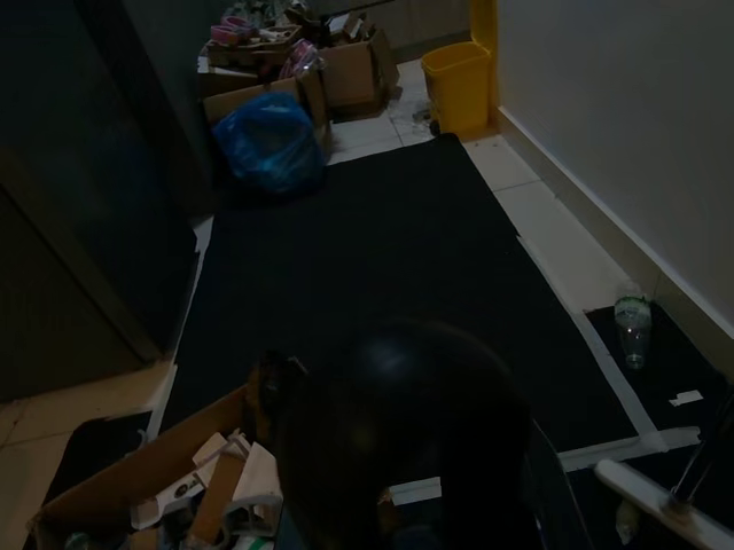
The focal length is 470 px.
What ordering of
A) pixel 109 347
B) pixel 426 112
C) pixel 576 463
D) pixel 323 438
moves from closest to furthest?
pixel 323 438 → pixel 576 463 → pixel 109 347 → pixel 426 112

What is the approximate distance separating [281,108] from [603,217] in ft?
3.311

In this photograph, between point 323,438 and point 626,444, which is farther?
point 626,444

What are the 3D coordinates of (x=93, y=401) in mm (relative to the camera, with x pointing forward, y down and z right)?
(1072, 301, -638)

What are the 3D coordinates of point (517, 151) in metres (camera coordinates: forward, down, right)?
(1.494, -0.385, 0.474)

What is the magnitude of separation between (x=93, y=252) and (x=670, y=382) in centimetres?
111.8

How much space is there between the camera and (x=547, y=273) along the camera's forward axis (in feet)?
3.538

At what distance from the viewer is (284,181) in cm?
153.9

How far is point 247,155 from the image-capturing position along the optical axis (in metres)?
1.531

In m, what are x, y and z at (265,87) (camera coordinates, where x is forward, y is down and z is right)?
(1.559, -0.616, -0.348)

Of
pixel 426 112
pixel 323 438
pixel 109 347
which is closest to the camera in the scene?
pixel 323 438

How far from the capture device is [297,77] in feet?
5.095

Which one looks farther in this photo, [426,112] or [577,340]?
[426,112]

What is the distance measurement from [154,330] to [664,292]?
3.577ft

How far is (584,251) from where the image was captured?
111.2cm

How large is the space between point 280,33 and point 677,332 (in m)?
1.541

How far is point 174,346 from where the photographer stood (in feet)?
3.760

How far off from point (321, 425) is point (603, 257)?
112.9 cm

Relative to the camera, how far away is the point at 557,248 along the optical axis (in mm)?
1137

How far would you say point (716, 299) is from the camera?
78.1cm

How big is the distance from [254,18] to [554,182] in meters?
1.468

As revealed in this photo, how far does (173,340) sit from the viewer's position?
3.804 feet

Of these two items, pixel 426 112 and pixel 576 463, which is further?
pixel 426 112
